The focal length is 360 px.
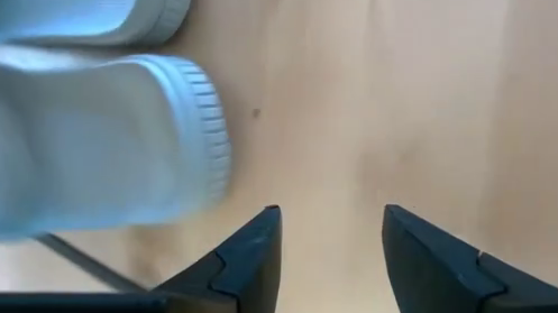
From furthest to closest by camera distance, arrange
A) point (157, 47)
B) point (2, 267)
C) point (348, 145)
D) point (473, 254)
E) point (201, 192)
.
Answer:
point (2, 267)
point (157, 47)
point (201, 192)
point (348, 145)
point (473, 254)

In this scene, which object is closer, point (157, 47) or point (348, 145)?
point (348, 145)

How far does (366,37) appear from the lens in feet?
0.446

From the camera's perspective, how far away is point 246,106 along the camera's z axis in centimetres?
16.7

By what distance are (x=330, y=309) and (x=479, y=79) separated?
11.0 centimetres

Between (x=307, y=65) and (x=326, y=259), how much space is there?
3.25 inches

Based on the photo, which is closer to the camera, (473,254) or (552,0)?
(473,254)

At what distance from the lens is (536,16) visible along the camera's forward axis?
0.358 feet

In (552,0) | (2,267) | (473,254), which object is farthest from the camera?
(2,267)

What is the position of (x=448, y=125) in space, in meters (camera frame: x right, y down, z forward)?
(0.059, -0.011, 0.125)

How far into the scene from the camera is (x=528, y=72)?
4.40 inches

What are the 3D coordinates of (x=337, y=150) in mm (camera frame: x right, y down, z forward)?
(24, -2, 147)

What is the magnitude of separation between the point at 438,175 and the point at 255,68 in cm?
8.9

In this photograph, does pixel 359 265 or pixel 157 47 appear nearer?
pixel 359 265

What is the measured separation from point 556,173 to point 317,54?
93mm

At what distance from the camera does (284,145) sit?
159mm

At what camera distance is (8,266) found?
314 mm

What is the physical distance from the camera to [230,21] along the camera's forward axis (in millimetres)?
166

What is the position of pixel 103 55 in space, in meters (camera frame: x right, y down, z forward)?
(-0.098, -0.057, 0.206)

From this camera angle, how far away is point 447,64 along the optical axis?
123mm

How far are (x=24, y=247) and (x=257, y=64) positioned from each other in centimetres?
26.2

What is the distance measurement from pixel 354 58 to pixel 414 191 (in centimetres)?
5.5

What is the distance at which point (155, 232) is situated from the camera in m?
0.211
